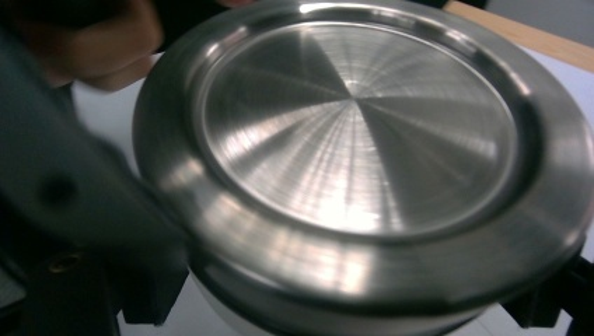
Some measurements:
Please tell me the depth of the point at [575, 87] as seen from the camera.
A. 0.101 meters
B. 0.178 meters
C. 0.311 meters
C
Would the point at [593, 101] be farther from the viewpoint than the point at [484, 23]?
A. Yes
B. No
B
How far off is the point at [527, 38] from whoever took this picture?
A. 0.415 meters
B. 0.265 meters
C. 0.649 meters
A
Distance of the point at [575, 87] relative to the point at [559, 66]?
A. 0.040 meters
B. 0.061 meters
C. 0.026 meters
A
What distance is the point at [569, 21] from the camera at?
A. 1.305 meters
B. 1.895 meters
A
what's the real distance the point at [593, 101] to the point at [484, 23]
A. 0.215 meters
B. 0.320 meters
A
